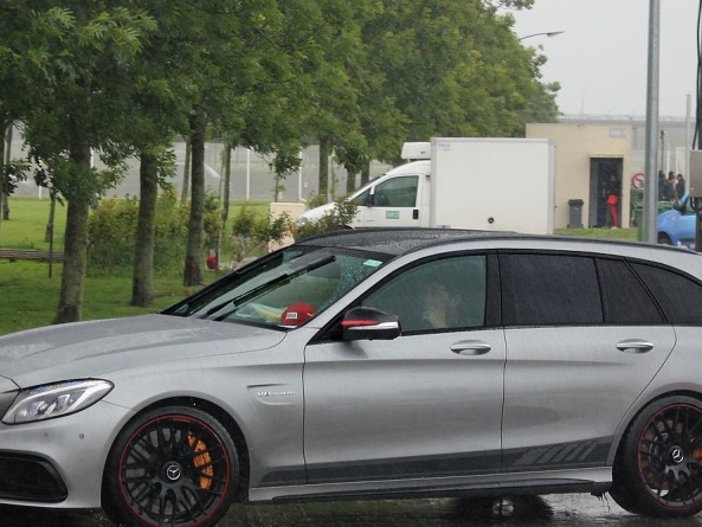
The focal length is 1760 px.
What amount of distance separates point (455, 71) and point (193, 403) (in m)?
38.9

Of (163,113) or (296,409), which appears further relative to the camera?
(163,113)

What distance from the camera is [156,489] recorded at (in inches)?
350

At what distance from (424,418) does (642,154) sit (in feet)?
203

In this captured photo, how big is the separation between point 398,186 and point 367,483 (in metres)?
29.9

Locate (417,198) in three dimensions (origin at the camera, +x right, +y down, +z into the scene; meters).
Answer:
(1.47, -1.44, 38.93)

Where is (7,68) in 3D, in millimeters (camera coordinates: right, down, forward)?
(-3490, -1985, 18044)

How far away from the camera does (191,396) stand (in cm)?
888

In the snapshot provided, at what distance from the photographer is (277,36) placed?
22.4 metres

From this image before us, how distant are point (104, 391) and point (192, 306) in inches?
64.5

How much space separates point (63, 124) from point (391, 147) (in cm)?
2383

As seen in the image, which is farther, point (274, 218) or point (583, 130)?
point (583, 130)

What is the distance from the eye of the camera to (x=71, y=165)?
1945cm

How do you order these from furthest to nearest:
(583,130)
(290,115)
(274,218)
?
(583,130)
(274,218)
(290,115)

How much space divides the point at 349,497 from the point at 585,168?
51.0 m

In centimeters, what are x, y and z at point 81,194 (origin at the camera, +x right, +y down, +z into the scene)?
(-298, -76, 1955)

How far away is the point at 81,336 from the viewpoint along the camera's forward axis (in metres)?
9.42

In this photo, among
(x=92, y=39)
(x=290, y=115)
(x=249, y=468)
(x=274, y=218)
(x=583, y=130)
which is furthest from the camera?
(x=583, y=130)

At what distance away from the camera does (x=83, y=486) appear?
8.69 m

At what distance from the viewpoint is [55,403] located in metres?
8.71

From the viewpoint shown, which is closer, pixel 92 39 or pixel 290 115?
pixel 92 39

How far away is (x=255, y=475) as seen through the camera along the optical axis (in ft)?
29.7

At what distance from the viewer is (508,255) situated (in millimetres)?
10000
